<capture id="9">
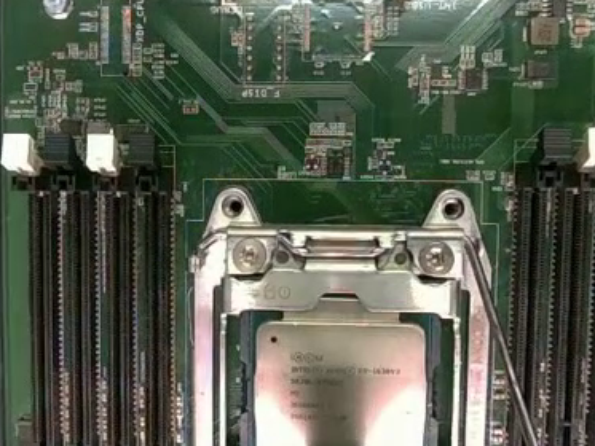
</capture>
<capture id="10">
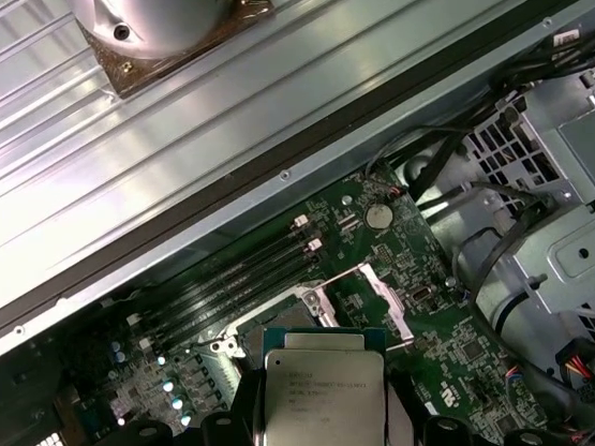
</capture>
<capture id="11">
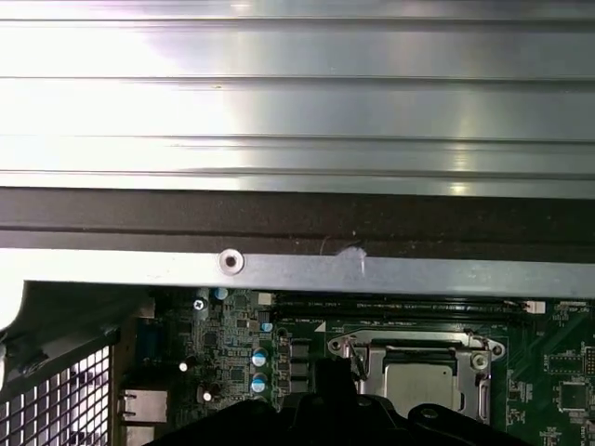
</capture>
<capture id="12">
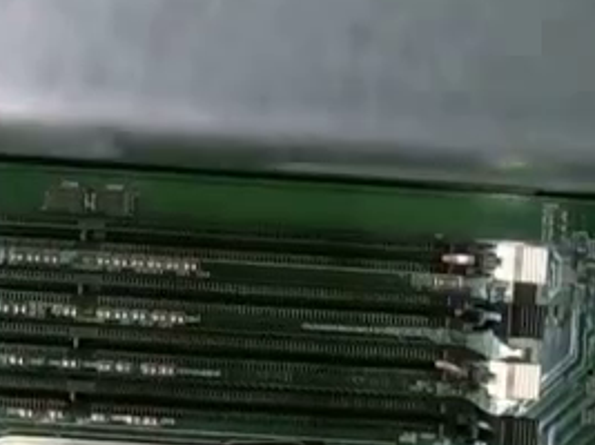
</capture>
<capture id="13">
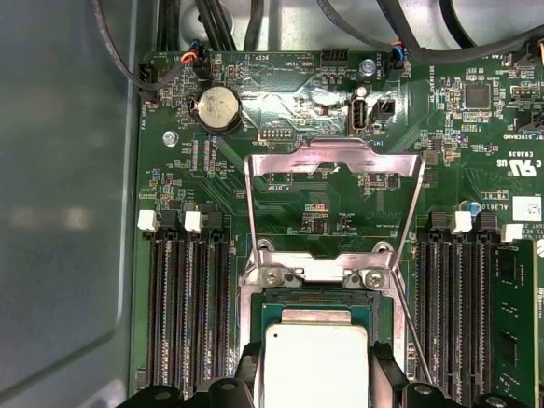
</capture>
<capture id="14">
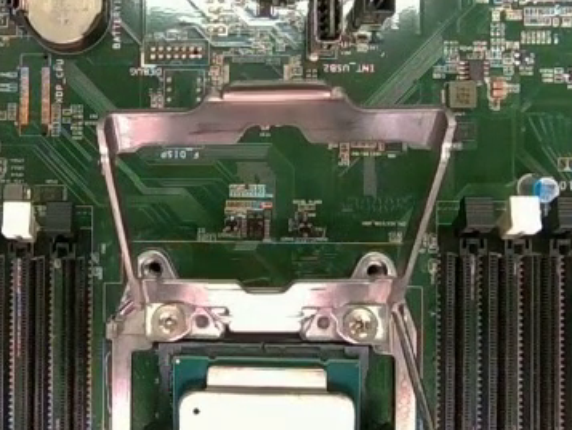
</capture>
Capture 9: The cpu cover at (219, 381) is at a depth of 16.3 cm.
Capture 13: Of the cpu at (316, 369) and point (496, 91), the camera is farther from point (496, 91).
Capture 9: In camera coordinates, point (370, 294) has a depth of 15.6 cm.
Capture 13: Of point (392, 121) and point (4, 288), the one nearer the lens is point (4, 288).
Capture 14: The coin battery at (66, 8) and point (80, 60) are 1.3 cm apart.
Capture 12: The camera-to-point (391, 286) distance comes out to 17.4 cm.
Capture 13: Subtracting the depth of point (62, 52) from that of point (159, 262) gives 4.2 cm.
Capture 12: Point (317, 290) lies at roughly 17.3 cm from the camera.
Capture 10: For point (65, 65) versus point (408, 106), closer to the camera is point (408, 106).
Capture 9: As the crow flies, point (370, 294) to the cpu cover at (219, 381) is 4.6 cm.
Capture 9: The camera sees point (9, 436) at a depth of 16.6 cm.
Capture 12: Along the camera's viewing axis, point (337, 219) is 17.4 cm out.
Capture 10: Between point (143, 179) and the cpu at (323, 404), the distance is 27.4 cm.
